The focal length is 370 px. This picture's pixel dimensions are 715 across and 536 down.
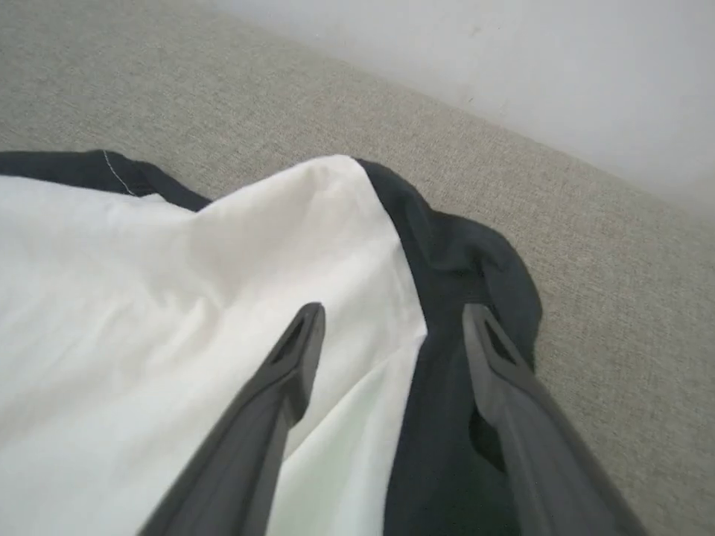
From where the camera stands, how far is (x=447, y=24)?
305 mm

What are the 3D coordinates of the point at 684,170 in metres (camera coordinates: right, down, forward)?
(0.284, -0.085, 0.289)

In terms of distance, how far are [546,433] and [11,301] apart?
19.9 centimetres

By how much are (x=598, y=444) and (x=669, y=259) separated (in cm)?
12.5

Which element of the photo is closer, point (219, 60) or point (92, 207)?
point (92, 207)

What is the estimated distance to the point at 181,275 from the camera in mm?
163

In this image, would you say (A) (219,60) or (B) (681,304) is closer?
(B) (681,304)

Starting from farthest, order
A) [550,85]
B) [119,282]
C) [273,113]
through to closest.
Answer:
[550,85] → [273,113] → [119,282]

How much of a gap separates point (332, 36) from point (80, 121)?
259 millimetres

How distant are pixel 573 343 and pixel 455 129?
0.15 metres

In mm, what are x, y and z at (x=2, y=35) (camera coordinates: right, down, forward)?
(-243, -159, 258)

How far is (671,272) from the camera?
19.1 centimetres

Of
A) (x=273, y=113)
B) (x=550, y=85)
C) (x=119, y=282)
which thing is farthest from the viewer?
(x=550, y=85)

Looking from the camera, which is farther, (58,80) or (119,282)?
(58,80)

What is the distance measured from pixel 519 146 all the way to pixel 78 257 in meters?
0.25

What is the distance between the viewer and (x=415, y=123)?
0.24 m

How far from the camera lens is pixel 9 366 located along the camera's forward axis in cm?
14.6

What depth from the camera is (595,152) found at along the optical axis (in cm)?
32.1

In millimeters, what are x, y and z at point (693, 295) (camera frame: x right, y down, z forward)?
(187, 15, 185)

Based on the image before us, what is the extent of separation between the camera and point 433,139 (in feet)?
0.76

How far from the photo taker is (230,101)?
23.3 centimetres

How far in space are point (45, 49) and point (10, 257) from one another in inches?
6.86

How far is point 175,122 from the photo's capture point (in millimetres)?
218
